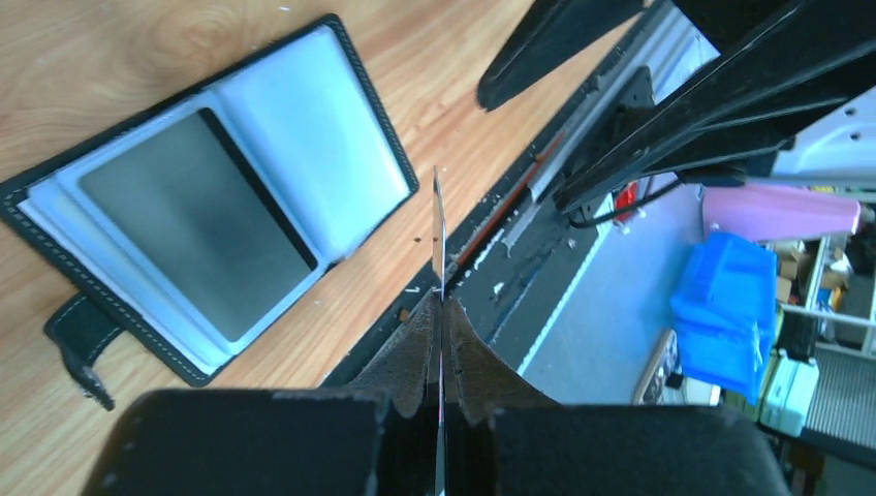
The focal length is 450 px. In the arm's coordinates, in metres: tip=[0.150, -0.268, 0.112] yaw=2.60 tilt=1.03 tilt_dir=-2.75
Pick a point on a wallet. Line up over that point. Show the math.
Wallet: at (192, 214)
Spot straight below the gripper: (304, 269)
Gap right in the image ≈ -0.047 m
Gap up in the image ≈ 0.028 m
Image right, in the arm's axes = (cos(yaw), sin(yaw)) = (cos(2.60), sin(2.60)) = (-0.857, 0.516)
Image up, in the arm's axes = (-sin(yaw), cos(yaw)) = (-0.516, -0.857)
Move = gap right × image right + gap up × image up = -0.047 × (-0.857, 0.516) + 0.028 × (-0.516, -0.857) = (0.026, -0.048) m
New position = tip + move = (0.150, -0.268) + (0.026, -0.048) = (0.176, -0.316) m
Length of the move = √(0.026² + (-0.048)²) = 0.055 m
Lined up before the move (within 0.02 m)? 0.055 ≥ 0.02, so no
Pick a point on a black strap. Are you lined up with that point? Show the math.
Black strap: at (81, 330)
Spot straight below the gripper: (304, 269)
Gap right in the image ≈ -0.085 m
Gap up in the image ≈ -0.014 m
Image right, in the arm's axes = (cos(yaw), sin(yaw)) = (cos(2.60), sin(2.60)) = (-0.857, 0.516)
Image up, in the arm's axes = (-sin(yaw), cos(yaw)) = (-0.516, -0.857)
Move = gap right × image right + gap up × image up = -0.085 × (-0.857, 0.516) + (-0.014) × (-0.516, -0.857) = (0.080, -0.032) m
New position = tip + move = (0.150, -0.268) + (0.080, -0.032) = (0.230, -0.300) m
Length of the move = √(0.080² + (-0.032)²) = 0.086 m
Lined up (within 0.02 m)? 0.086 ≥ 0.02, so no
